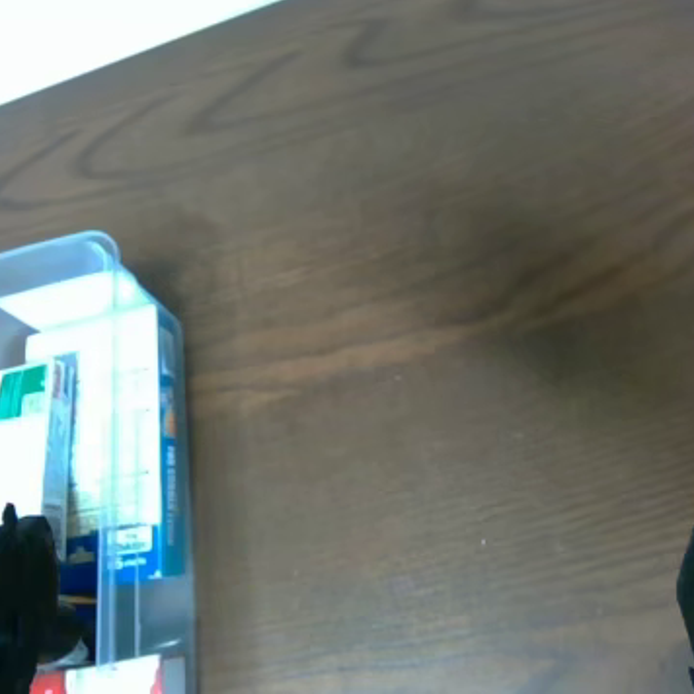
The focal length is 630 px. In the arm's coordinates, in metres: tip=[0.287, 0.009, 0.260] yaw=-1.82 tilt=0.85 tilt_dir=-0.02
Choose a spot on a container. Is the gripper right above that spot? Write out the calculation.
Container: at (53, 285)
Spot straight below the gripper: (494, 595)
Error right in the image: about -0.253 m
Error up in the image: about 0.177 m
Image right, in the arm's axes = (cos(yaw), sin(yaw)) = (cos(-1.82), sin(-1.82)) = (-0.247, -0.969)
Image up, in the arm's axes = (-sin(yaw), cos(yaw)) = (0.969, -0.247)
Move = error right * image right + error up * image up = -0.253 * (-0.247, -0.969) + 0.177 * (0.969, -0.247) = (0.234, 0.201) m
Target = tip + move = (0.287, 0.009) + (0.234, 0.201) = (0.521, 0.210) m
Distance to move = sqrt(0.234^2 + 0.201^2) = 0.308 m
Lined up (within 0.02 m)? 0.308 >= 0.02, so no
